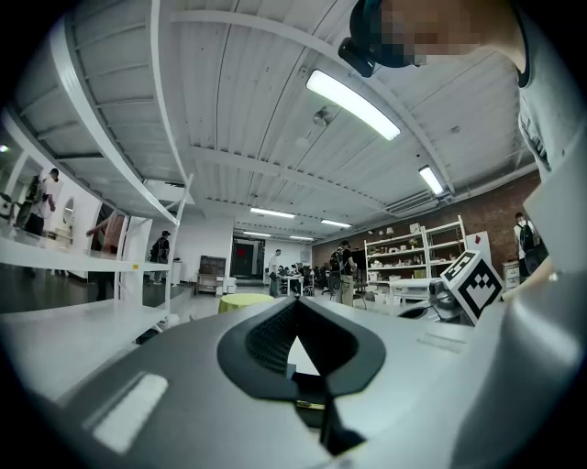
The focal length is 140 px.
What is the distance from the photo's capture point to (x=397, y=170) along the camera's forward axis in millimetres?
2243

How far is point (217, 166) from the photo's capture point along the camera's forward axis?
2282 millimetres

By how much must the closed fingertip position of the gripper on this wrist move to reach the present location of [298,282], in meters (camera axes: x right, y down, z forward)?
(0.144, 1.634, 4.269)

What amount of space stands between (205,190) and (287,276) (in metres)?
3.419

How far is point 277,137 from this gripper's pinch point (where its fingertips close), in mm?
2206

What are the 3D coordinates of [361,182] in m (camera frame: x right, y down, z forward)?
(1.480, -1.067, 2.748)

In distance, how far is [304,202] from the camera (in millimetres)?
3693

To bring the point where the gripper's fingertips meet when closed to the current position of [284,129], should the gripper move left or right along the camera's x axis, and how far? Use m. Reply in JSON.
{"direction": "left", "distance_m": 0.133}

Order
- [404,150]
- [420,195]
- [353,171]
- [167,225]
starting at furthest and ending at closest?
1. [167,225]
2. [420,195]
3. [353,171]
4. [404,150]

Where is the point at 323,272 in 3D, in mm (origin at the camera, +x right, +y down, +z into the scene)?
(1036, 1454, 4705)

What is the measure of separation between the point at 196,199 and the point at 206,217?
136.1 cm

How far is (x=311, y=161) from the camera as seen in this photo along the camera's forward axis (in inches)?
88.77

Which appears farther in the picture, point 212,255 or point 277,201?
point 212,255

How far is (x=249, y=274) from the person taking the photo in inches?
185.14

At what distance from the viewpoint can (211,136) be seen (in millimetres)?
1633

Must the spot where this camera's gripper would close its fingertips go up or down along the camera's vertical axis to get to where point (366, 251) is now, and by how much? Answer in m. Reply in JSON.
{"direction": "down", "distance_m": 0.631}

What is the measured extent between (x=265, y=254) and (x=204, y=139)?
3.786 meters

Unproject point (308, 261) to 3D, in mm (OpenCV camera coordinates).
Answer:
(550, 1130, 5083)

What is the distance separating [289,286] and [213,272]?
2510 millimetres

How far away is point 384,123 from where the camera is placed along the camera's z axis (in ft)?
3.505

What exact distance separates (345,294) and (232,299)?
7.378ft

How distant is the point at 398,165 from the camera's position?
2.093 meters

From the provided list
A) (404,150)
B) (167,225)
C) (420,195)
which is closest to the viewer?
(404,150)

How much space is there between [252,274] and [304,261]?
1926mm

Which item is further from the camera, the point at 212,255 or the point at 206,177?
the point at 212,255

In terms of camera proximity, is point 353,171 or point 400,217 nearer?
point 353,171

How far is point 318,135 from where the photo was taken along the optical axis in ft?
5.635
